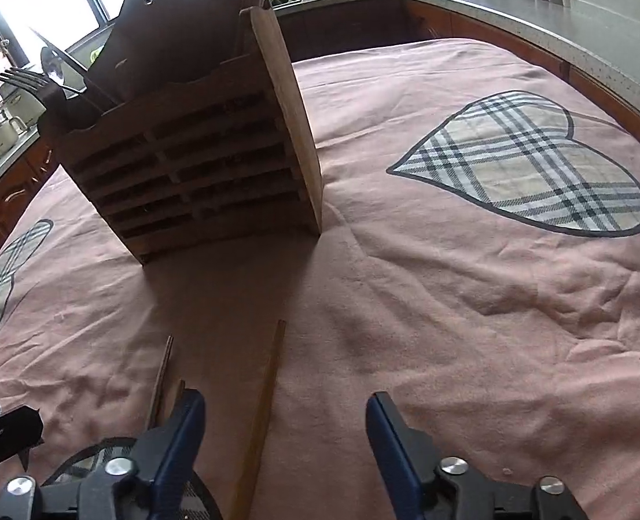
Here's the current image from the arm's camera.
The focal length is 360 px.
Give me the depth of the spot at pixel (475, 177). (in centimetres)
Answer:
22.4 centimetres.
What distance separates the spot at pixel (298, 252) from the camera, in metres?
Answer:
0.212 metres.
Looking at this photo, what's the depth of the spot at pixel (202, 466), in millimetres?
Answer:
130 millimetres.
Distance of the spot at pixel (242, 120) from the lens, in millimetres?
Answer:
168 millimetres.
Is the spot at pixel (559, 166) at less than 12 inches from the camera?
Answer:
Yes.
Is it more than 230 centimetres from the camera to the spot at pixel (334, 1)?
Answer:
No.
